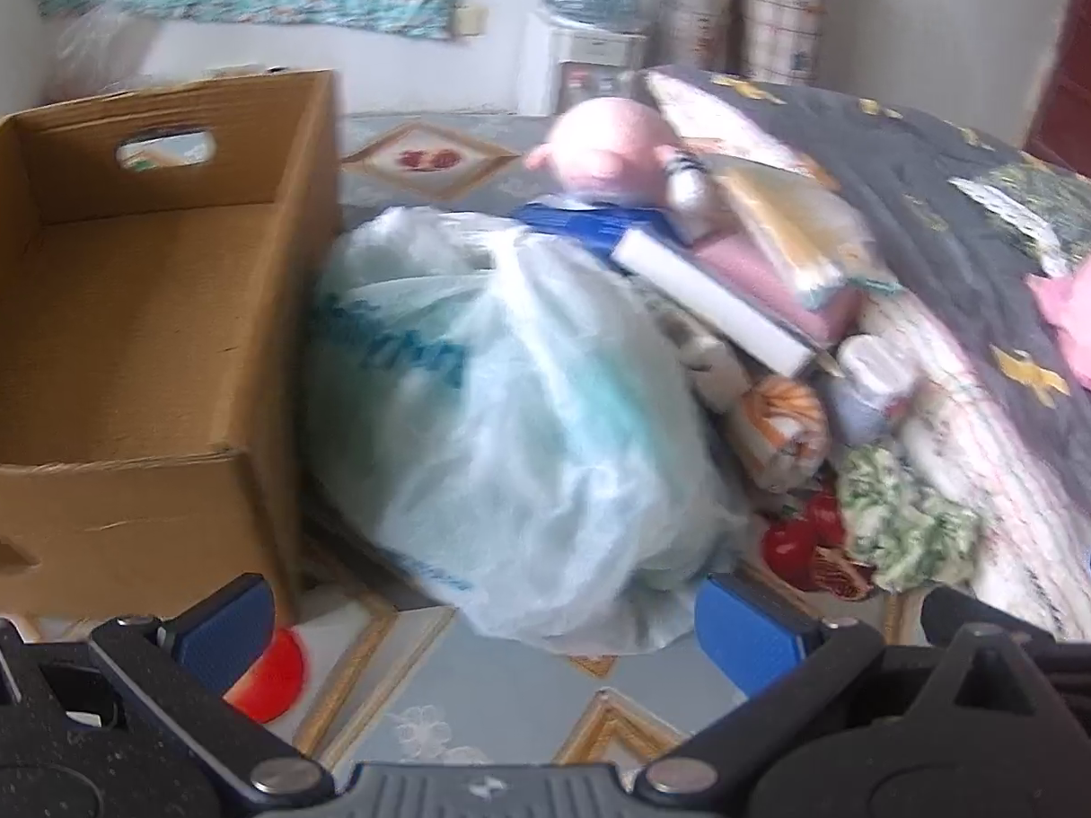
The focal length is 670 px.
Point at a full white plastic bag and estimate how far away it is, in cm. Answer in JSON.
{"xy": [515, 423], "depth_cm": 23.1}
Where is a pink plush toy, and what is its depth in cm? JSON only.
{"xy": [614, 158], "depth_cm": 37.3}
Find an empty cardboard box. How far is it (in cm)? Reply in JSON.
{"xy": [57, 351], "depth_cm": 38.1}
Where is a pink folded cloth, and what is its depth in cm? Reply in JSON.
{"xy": [770, 285], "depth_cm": 37.1}
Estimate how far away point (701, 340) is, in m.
0.294
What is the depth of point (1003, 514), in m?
0.284
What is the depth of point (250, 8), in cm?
154.5
